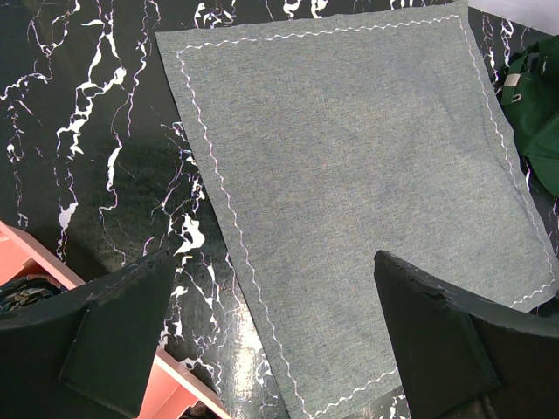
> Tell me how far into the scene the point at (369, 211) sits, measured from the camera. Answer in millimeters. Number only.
448
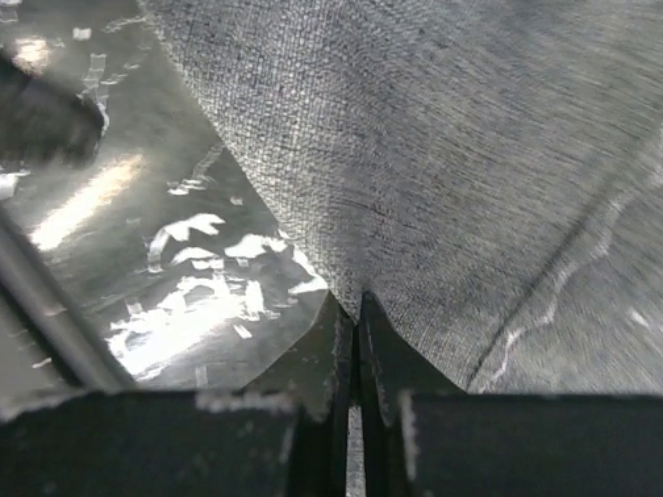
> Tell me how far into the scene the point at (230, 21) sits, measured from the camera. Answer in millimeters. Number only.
115
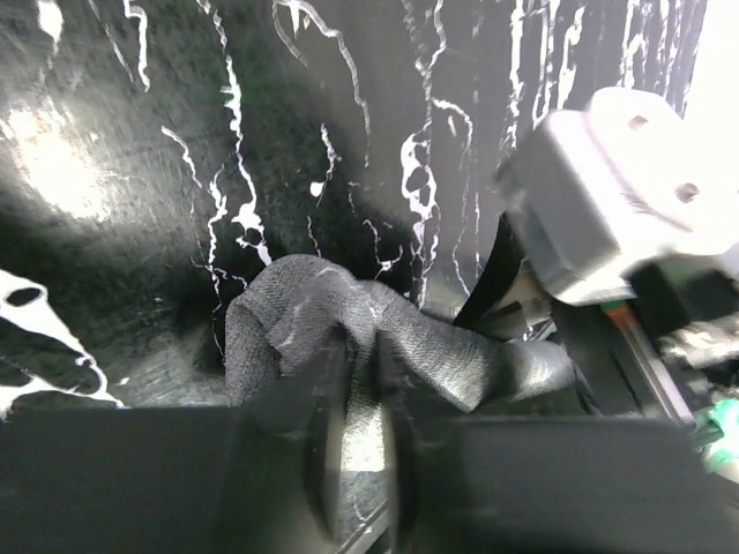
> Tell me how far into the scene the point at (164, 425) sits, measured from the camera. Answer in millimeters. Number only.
33
